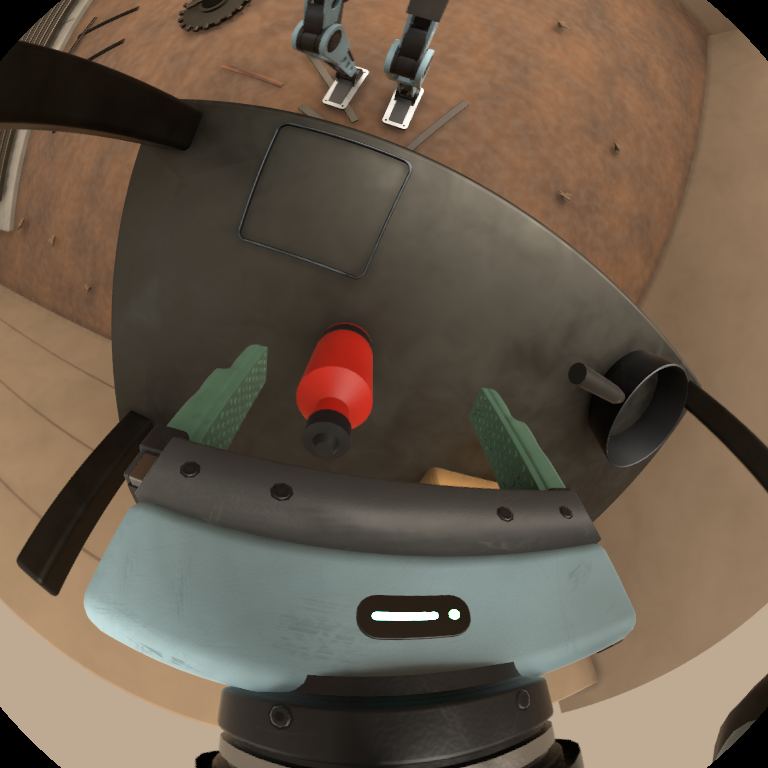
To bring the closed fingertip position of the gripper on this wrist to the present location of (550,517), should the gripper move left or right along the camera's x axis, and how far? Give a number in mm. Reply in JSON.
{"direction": "right", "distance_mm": 47}

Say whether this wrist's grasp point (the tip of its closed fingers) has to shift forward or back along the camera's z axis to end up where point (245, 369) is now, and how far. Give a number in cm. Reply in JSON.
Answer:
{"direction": "back", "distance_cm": 3.6}

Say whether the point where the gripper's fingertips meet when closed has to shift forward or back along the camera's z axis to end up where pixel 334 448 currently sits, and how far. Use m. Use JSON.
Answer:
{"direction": "forward", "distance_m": 0.030}

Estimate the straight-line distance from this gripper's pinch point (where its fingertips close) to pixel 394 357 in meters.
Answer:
0.181

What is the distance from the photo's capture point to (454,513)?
0.061 meters

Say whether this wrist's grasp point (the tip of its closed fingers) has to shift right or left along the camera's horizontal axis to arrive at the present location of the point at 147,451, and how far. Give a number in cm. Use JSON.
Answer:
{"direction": "left", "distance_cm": 5.9}

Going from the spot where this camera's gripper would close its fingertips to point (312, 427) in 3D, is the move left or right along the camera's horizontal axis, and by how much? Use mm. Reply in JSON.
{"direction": "left", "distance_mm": 40}

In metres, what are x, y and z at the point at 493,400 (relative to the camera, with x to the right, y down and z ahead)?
(0.055, 0.008, 0.145)

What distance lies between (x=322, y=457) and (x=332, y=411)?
0.032 metres

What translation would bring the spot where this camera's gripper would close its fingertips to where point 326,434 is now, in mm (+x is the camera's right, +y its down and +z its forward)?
(-31, 31, 30)

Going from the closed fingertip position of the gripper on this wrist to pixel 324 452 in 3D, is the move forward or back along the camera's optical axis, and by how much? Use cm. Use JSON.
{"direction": "forward", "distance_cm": 3.1}

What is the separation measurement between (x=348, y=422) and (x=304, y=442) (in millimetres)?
32

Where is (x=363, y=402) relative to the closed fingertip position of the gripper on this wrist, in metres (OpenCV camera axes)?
(-0.011, 0.014, 0.074)

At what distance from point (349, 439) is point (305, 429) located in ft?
0.094

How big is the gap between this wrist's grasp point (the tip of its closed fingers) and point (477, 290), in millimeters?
201

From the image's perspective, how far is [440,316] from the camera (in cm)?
30.9

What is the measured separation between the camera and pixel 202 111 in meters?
0.182

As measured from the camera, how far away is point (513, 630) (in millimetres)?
37

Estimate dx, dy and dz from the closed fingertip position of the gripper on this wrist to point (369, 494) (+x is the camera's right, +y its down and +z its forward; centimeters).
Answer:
(0.2, 2.3, -9.2)

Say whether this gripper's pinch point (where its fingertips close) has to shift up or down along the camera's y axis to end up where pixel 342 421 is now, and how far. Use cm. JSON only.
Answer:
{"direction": "down", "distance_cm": 2.4}
